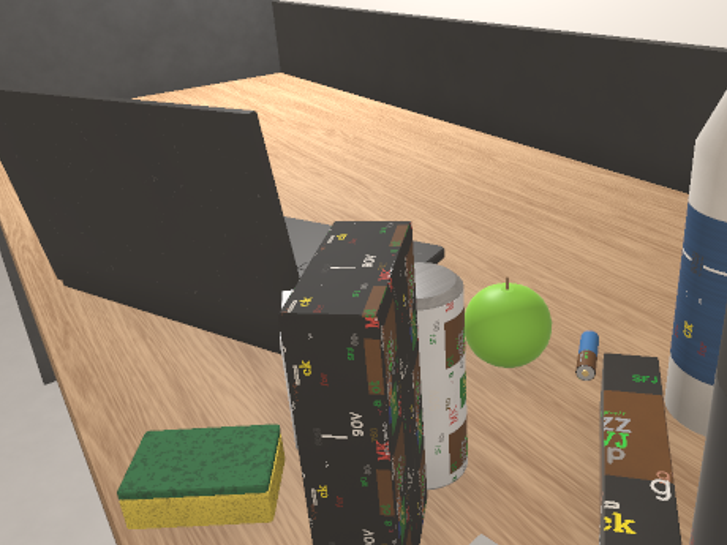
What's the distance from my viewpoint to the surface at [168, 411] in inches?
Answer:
21 inches
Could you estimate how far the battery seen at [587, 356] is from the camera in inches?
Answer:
21 inches
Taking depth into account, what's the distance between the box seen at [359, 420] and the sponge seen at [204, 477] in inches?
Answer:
7 inches
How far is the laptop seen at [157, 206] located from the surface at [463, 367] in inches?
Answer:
12 inches
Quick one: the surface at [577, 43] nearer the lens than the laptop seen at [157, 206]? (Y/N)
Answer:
N
